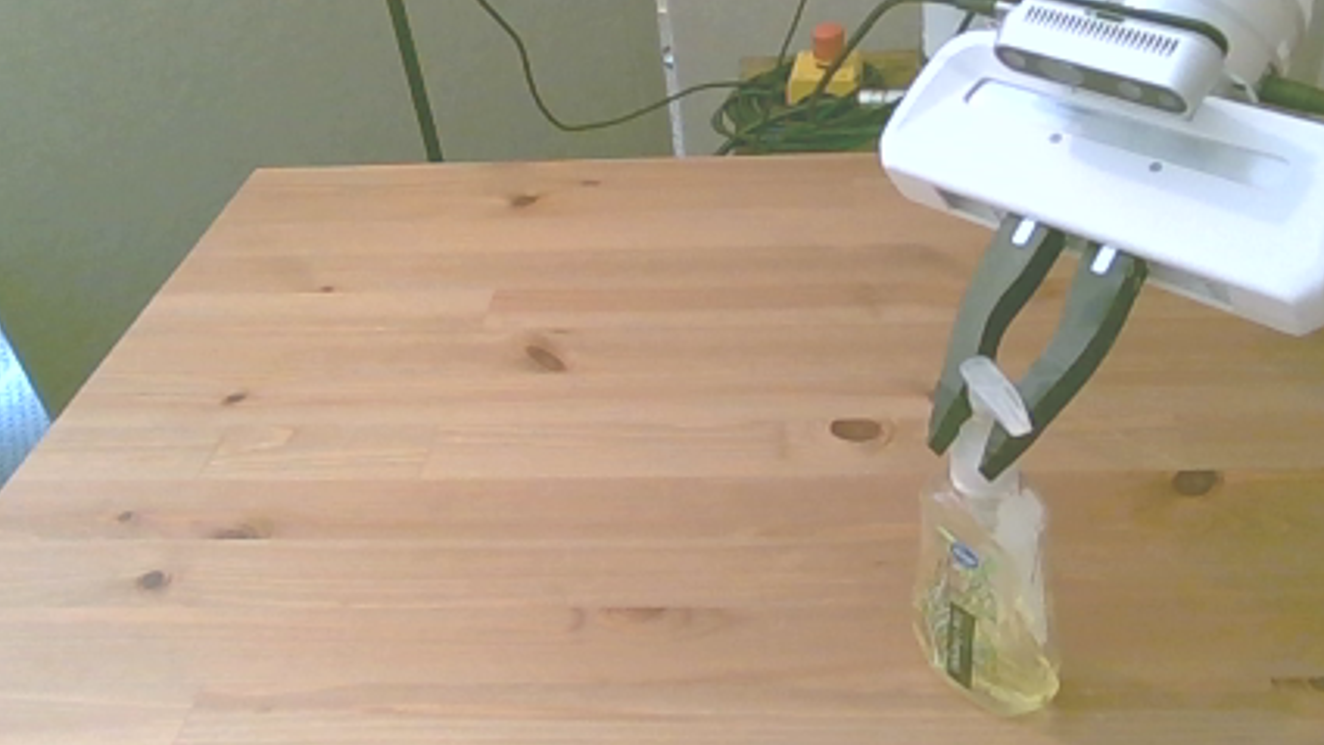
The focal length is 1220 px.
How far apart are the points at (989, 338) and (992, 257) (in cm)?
3.6
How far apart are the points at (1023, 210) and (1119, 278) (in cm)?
5.1
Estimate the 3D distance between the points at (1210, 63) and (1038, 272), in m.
0.106
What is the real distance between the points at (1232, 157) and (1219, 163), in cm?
0.5
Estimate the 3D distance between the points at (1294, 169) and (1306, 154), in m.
0.008
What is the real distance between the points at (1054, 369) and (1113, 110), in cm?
11.4
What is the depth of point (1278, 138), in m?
0.464
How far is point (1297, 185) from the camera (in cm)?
45.3
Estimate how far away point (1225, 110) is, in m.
0.479
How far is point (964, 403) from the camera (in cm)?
48.7
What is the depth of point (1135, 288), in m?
0.477
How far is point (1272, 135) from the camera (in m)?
0.466
